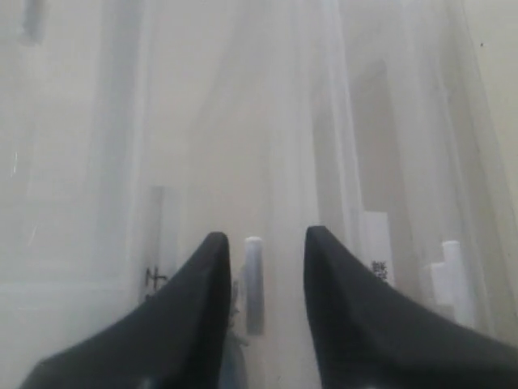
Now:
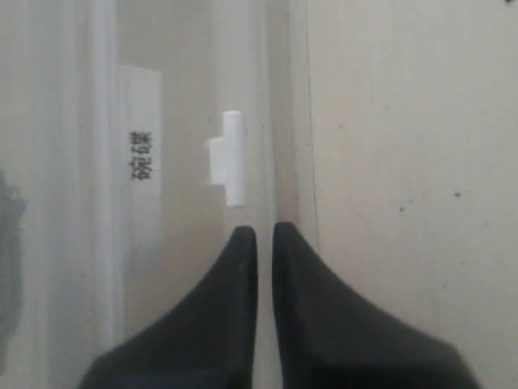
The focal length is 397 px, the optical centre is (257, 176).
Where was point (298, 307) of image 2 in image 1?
on the gripper
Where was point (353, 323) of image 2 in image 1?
on the gripper
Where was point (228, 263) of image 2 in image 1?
on the gripper
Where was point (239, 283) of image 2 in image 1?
on the gripper
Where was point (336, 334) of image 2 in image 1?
on the gripper
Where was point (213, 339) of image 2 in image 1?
on the gripper
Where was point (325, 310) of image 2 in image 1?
on the gripper
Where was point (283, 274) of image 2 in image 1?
on the gripper
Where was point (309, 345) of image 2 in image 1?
on the gripper
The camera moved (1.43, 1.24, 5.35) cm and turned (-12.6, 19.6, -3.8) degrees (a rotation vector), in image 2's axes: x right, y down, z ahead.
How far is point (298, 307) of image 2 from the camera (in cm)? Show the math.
Same point in image 1: it moves with the camera, so can't triangulate
Depth by eye ≈ 7.6 cm
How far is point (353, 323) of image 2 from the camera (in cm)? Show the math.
Same point in image 1: it moves with the camera, so can't triangulate
Depth by eye ≈ 6.9 cm
